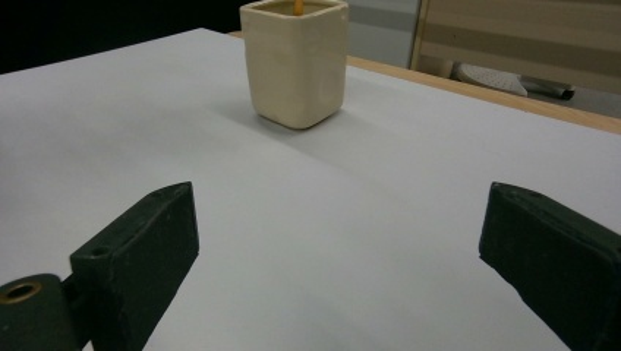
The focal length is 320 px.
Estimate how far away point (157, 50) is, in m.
0.544
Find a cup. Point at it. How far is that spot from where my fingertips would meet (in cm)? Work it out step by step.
Where the fingertips would meet: pixel (335, 193), depth ≈ 11.2 cm
Cup: pixel (296, 44), depth ≈ 26.1 cm
Forward = object depth − fingertip depth = 26.1 − 11.2 = 14.9 cm
Right of the fingertips ≈ -2.0 cm
Down from the fingertips ≈ -11.4 cm
Total distance = √(forward² + right² + down²) = √(14.9² + (-2.0)² + (-11.4)²) = 18.9 cm
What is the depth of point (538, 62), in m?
1.187
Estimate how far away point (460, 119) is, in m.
0.336
